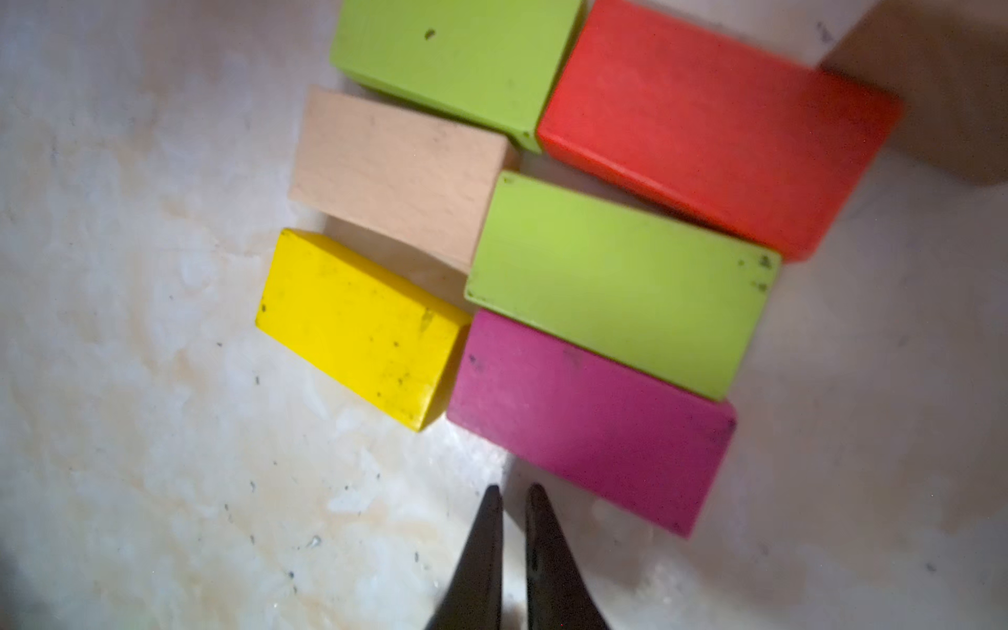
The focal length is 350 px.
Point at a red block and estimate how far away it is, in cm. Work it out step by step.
Position in the image: (747, 138)
Edges: (568, 62), (855, 184)
Size in the image = sqrt((855 - 568)^2 + (184 - 62)^2) = 312 px
Actual size ≈ 5.9 cm
Distance from the camera = focal length * actual size / size in the image = 350 * 5.9 / 312 = 6.6 cm
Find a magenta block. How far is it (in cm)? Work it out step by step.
Position in the image: (589, 418)
Edges: (460, 369), (715, 473)
Size in the image = sqrt((715 - 460)^2 + (473 - 369)^2) = 275 px
Actual size ≈ 6.0 cm
Distance from the camera = focal length * actual size / size in the image = 350 * 6.0 / 275 = 7.6 cm
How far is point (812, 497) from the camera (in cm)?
8.1
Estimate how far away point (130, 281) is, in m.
0.142
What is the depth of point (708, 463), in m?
0.074
